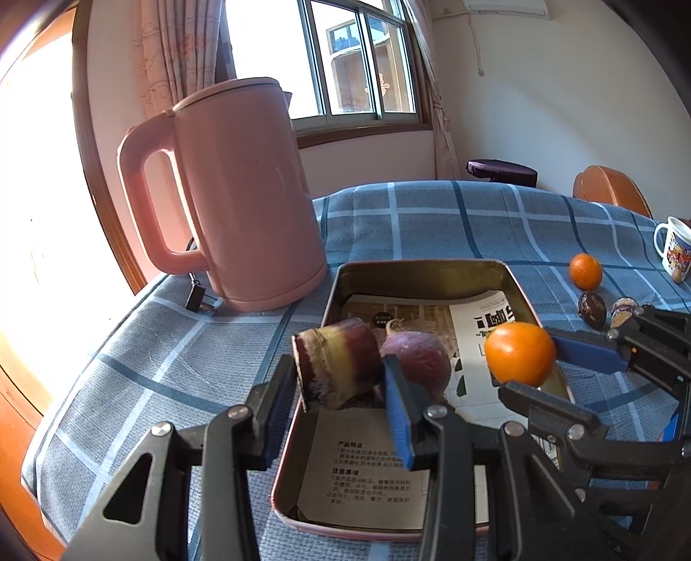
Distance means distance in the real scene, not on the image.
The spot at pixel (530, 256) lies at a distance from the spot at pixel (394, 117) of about 184.6 centimeters.
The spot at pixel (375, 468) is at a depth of 12.8 centimeters.
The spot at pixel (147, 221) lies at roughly 19.4 centimeters from the camera.
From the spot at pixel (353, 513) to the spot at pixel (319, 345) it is 9.9 centimeters.
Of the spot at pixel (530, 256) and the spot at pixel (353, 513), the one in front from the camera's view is the spot at pixel (353, 513).
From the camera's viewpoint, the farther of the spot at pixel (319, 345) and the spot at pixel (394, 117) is the spot at pixel (394, 117).
